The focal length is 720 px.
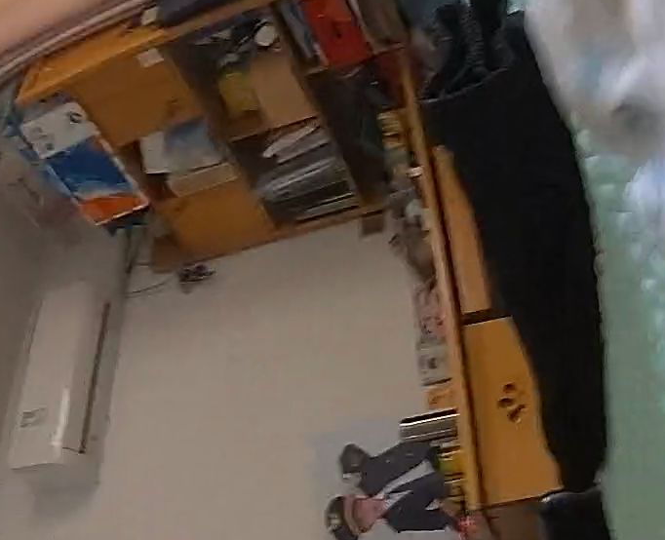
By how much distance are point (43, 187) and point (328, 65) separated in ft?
4.762

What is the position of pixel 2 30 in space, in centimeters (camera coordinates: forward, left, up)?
(236.8, 117.6, 91.4)

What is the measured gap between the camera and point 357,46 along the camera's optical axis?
219.1 centimetres

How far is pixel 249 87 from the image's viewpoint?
7.871 ft

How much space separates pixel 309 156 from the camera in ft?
8.415

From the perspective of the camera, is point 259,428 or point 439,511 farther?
point 259,428

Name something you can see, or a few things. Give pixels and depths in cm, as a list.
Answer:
- dark cloth (526, 200): 46.5 cm
- bookshelf (243, 102): 245.8 cm

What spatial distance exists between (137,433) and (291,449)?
0.601 meters

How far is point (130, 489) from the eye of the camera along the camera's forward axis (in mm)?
2292

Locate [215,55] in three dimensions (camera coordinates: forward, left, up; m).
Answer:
(2.344, 0.383, 0.726)

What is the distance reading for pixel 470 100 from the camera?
0.492m

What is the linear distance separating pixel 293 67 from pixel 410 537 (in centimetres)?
147.0

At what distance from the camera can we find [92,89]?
2.293 meters

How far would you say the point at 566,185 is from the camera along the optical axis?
45.7 centimetres

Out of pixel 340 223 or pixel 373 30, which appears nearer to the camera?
pixel 373 30

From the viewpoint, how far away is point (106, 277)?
2928 mm

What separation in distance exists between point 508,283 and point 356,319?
1968 mm

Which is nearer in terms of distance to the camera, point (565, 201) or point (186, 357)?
point (565, 201)
